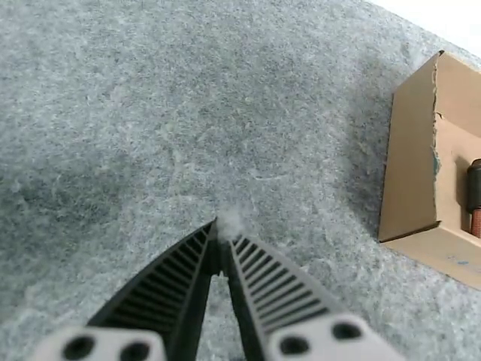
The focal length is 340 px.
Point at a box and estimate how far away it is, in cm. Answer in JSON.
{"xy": [409, 172], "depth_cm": 23.3}
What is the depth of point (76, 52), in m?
0.219
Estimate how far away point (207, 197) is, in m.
0.207
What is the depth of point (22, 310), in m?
0.155
